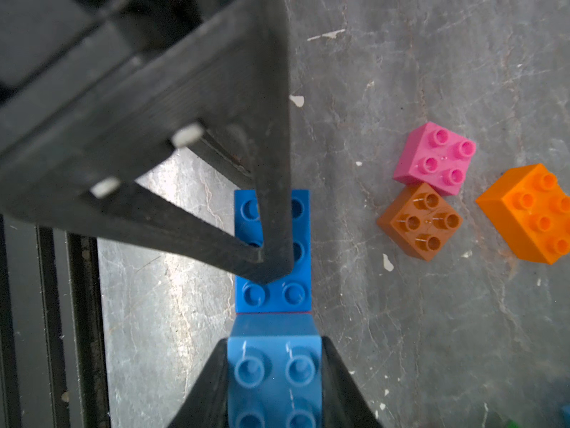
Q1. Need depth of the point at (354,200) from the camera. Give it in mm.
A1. 161 millimeters

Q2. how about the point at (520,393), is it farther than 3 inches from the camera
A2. Yes

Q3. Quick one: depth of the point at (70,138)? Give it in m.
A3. 0.041 meters

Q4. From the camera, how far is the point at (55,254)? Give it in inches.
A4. 5.7 inches

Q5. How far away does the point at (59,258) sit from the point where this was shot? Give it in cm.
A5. 14.4 centimeters

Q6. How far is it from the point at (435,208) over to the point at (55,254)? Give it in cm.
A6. 23.2 centimeters

